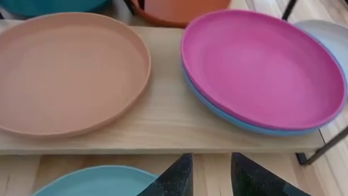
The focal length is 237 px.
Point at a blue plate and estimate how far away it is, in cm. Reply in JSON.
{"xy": [253, 127], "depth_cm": 22.7}
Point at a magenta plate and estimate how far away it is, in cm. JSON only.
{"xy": [263, 64], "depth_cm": 30.2}
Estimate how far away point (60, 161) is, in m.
0.259
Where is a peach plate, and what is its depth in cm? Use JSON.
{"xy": [56, 69], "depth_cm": 26.9}
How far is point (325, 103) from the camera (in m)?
0.263
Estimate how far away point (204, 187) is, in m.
0.263
